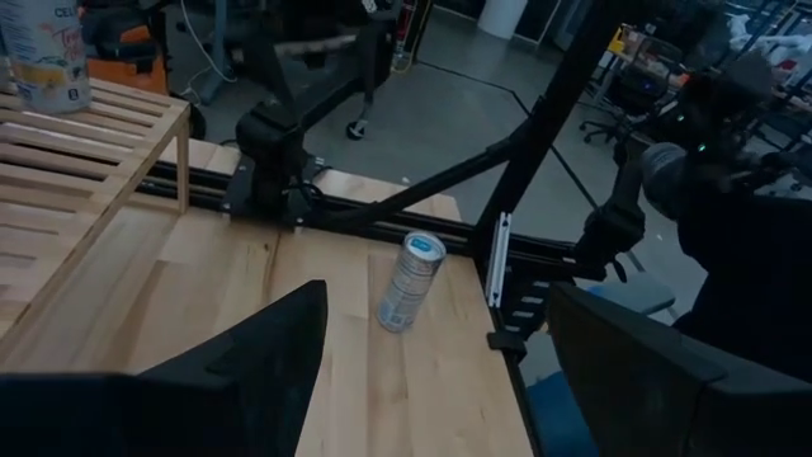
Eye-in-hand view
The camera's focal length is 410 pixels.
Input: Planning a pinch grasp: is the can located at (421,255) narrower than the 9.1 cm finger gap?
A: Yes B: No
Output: A: Yes
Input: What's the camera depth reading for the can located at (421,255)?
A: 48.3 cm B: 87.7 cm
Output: A: 48.3 cm
